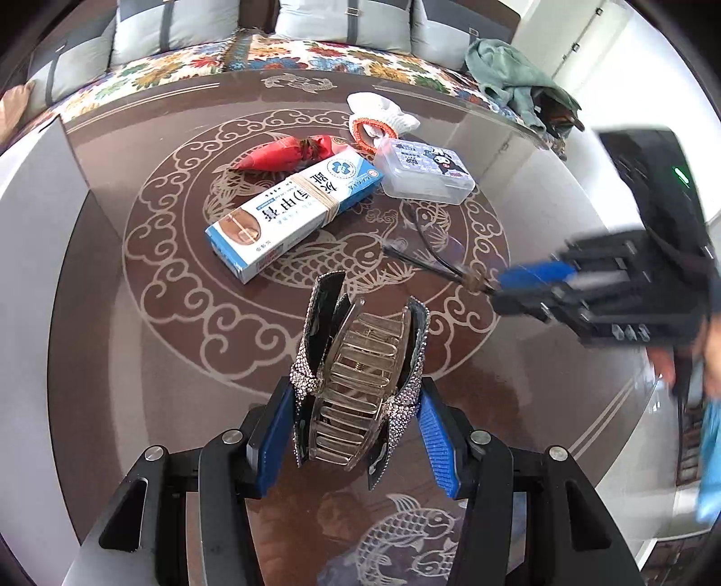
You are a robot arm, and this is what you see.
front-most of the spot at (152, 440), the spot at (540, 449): spot at (152, 440)
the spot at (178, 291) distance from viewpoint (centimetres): 16
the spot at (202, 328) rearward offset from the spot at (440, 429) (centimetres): 7
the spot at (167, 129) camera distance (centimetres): 22
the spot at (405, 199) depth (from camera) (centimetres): 24
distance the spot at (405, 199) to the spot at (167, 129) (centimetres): 29
